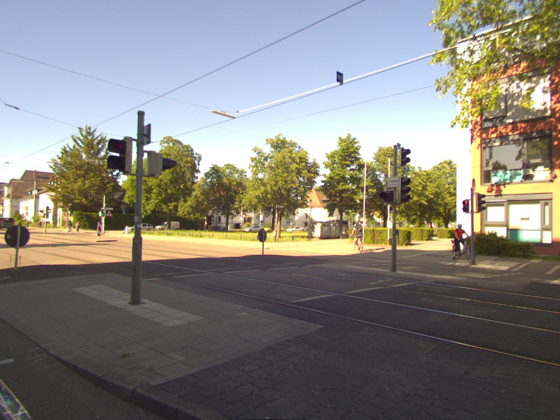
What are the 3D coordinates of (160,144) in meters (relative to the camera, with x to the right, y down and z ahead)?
(-17.19, -9.09, 49.43)

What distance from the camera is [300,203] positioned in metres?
30.3

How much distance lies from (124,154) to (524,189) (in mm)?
20433

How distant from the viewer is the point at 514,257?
1741 cm

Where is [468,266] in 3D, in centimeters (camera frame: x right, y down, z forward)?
(804, 233, 1518)

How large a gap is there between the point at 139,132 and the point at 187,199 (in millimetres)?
42389

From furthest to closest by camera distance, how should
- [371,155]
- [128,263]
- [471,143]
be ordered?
[371,155] > [471,143] > [128,263]

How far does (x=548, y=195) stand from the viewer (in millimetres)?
18272

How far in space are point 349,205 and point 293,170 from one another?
1082 cm

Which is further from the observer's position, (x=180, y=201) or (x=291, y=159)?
(x=180, y=201)

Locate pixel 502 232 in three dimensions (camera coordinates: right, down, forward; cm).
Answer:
(1250, 124, 2004)

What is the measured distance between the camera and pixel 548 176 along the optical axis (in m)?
18.7

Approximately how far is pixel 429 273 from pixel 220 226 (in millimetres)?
68971

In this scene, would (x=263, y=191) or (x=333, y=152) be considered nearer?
(x=263, y=191)

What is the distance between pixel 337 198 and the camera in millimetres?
36124

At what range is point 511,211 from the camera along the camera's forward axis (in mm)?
19730

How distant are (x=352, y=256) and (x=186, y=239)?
823 inches

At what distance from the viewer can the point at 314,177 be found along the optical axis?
2984cm

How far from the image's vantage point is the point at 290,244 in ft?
88.0

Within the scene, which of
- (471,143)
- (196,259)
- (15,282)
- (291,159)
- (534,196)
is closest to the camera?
(15,282)

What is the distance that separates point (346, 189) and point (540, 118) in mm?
18063

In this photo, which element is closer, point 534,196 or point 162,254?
point 162,254

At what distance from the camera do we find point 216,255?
15721 mm
